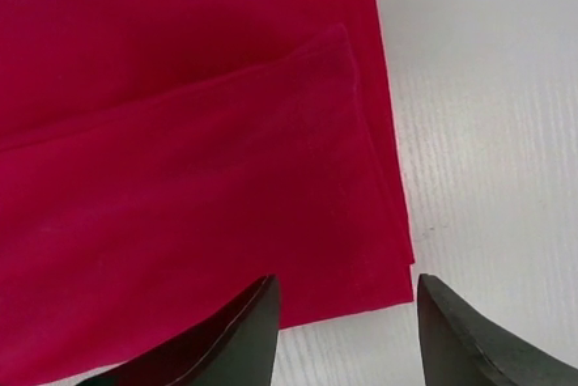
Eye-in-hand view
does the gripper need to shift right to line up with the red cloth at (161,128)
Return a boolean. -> False
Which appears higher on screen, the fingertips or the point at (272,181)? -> The point at (272,181).
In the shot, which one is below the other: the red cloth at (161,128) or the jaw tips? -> The jaw tips.
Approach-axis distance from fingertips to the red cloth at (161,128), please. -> Approx. 2.9 inches.
